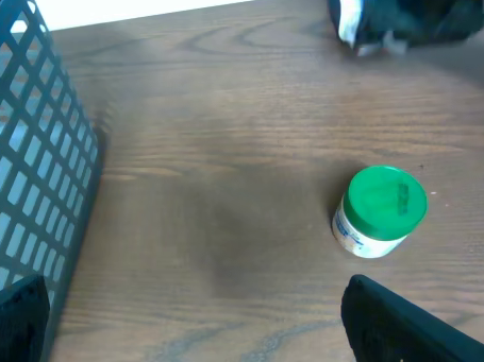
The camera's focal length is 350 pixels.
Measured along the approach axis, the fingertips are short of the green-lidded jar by 179mm.
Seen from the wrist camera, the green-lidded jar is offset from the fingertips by 162mm right.
